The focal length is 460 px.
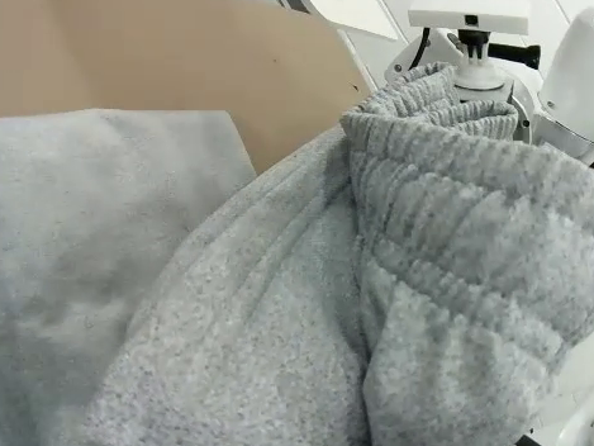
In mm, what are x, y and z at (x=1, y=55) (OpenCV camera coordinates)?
(-184, -102, 229)

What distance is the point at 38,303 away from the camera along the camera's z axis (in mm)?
204

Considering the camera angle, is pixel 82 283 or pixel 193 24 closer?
pixel 82 283

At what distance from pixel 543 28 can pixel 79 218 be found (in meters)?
1.745

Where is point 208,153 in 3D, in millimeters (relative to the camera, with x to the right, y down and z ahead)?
(-70, -54, 354)

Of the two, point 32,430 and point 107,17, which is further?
point 107,17

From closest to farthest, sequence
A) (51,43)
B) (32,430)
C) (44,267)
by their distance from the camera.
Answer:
(32,430) → (44,267) → (51,43)

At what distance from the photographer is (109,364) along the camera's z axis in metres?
0.222

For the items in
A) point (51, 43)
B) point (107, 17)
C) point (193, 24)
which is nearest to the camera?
point (51, 43)

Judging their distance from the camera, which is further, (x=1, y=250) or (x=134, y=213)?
(x=134, y=213)

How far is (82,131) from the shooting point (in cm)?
26.5

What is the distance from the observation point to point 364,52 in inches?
63.93

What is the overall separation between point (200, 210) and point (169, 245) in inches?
1.72

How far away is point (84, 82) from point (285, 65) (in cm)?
29.3

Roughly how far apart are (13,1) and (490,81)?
1.081ft

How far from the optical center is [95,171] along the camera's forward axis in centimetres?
26.4

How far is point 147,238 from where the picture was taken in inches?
10.90

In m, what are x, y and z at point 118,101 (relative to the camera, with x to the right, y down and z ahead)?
(-0.126, -0.084, 0.298)

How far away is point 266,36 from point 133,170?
30.6 centimetres

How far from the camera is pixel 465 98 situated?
0.271 meters

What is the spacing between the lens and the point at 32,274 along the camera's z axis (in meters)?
0.207

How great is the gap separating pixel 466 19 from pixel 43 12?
0.938ft

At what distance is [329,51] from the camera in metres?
0.667
